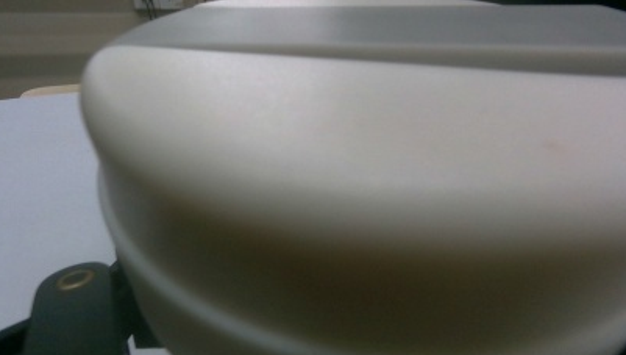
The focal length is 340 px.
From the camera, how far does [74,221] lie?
0.677 ft

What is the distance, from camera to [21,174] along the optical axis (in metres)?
0.240

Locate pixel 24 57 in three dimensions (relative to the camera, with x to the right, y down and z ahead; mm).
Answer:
(-960, -400, 1115)

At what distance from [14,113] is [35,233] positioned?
0.189m

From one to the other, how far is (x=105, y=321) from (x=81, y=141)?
27.7 centimetres

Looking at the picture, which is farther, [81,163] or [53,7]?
[53,7]

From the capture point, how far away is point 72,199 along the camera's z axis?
22.2cm

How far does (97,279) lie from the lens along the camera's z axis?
0.071 metres

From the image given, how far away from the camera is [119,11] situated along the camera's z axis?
3.930 feet

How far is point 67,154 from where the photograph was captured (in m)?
0.265

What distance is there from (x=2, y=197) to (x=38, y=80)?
1.262 meters

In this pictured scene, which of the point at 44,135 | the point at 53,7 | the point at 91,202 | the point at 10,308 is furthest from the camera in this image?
the point at 53,7

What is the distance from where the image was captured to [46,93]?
1.325ft

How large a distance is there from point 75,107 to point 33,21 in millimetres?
1095

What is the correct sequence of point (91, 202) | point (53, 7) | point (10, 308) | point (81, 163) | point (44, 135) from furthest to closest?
point (53, 7) → point (44, 135) → point (81, 163) → point (91, 202) → point (10, 308)

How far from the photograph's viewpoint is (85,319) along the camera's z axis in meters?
0.059

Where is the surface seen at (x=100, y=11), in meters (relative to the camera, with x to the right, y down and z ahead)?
(-0.740, -0.578, 1.168)

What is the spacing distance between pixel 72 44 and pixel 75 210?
127.4cm

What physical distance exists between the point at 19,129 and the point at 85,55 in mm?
1147

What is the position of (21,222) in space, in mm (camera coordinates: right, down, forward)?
(-175, 27, 201)

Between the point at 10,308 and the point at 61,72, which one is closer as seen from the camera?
the point at 10,308

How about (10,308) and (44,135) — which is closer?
(10,308)

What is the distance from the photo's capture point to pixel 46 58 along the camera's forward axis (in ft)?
3.767
